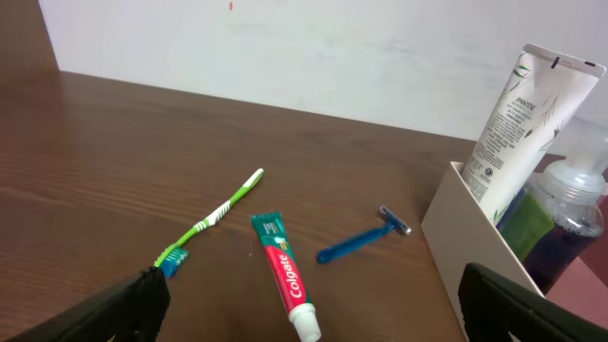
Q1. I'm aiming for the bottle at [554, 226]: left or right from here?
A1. right

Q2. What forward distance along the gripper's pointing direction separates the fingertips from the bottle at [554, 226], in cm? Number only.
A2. 13.7

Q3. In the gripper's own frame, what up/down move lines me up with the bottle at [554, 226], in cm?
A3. 8.0 down

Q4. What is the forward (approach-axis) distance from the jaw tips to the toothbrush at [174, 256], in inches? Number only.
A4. 5.7

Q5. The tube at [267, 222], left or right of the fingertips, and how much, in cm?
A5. 4.1 to the left

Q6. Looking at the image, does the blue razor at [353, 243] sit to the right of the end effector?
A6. yes

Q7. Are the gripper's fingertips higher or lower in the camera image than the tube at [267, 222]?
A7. lower

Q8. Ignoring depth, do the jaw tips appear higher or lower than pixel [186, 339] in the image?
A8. higher

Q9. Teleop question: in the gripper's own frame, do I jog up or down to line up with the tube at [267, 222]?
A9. down

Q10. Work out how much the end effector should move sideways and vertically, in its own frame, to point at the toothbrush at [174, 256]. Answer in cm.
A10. 11.9 to the left and 11.8 down

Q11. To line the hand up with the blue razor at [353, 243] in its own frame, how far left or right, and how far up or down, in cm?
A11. 5.0 to the right and 13.8 down

